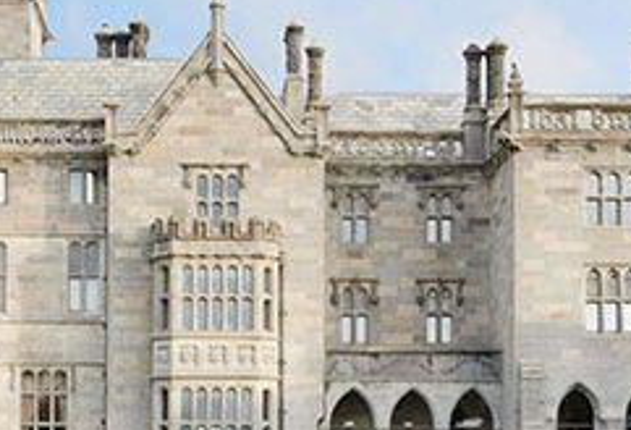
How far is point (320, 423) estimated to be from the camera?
6329 cm

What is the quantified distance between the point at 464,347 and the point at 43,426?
14229 mm

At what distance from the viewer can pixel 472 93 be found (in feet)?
226

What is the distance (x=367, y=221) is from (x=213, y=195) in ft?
20.4

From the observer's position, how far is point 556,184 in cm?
6303

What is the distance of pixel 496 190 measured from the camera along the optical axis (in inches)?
2597

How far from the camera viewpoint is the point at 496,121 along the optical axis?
218 ft

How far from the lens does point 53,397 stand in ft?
209

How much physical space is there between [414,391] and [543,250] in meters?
6.31

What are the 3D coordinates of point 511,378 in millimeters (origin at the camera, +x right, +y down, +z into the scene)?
(6189, 5174, 62931)

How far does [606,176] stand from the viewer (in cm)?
6339

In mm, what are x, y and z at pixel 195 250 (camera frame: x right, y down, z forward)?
(-3791, 1114, 62100)

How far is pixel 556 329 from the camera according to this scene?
62.7 m

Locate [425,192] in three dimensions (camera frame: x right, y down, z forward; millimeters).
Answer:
(3703, -751, 67112)

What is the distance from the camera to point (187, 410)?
203 ft

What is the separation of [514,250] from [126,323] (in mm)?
12547

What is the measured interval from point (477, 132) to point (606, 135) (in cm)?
551

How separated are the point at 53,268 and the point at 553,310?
632 inches
